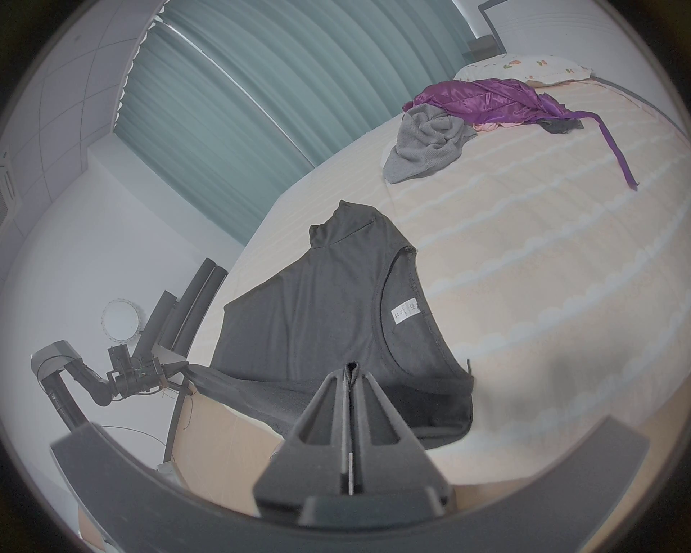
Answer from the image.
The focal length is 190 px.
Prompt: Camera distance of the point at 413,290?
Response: In camera coordinates, the point at 413,290 has a depth of 8.3 inches.

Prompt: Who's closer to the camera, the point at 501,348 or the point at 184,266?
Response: From the camera's viewpoint, the closer of the point at 501,348 and the point at 184,266 is the point at 501,348.

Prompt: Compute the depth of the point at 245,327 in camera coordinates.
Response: The range from the camera to the point at 245,327 is 16.2 inches.

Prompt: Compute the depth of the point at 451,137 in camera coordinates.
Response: The photo places the point at 451,137 at a depth of 11.9 inches.

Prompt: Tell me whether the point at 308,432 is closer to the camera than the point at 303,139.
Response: Yes.

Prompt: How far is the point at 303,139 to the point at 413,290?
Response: The distance from the point at 303,139 to the point at 413,290 is 67.7 inches.

